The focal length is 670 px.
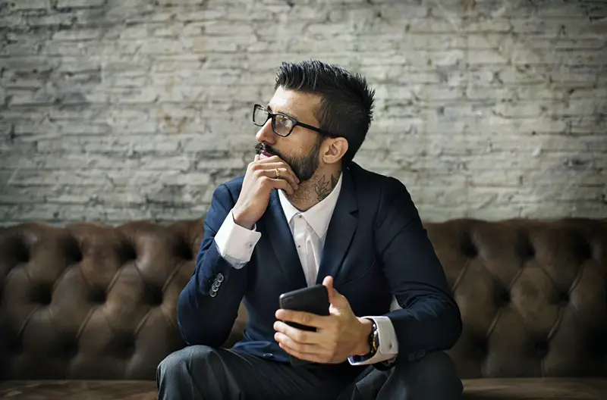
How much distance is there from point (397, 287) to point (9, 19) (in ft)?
6.52

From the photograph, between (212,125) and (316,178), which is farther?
(212,125)

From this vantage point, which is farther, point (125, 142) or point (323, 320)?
point (125, 142)

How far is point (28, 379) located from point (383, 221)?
4.46ft

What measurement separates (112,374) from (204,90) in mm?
1138

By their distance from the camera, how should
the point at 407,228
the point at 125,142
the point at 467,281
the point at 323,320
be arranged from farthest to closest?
the point at 125,142
the point at 467,281
the point at 407,228
the point at 323,320

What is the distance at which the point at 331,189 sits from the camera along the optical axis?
1.94m

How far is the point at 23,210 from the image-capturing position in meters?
2.73

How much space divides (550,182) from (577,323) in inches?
23.8

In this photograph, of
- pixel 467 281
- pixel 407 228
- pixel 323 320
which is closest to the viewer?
pixel 323 320

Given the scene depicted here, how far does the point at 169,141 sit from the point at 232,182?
834 millimetres

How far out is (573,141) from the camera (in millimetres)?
2596

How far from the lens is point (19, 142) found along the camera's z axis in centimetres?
273

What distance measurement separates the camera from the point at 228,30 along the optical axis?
267 centimetres

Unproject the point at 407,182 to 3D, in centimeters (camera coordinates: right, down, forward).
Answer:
(41, -7, 263)

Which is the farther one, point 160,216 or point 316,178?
point 160,216

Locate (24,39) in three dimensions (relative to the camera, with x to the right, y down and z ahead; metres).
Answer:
(-1.13, -0.65, 2.72)

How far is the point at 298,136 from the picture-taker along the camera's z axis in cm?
186

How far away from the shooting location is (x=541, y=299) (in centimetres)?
226

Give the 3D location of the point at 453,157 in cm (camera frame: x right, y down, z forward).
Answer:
(59, -16, 262)

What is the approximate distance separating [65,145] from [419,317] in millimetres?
1735

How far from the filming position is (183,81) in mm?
2686

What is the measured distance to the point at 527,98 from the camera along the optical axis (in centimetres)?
260
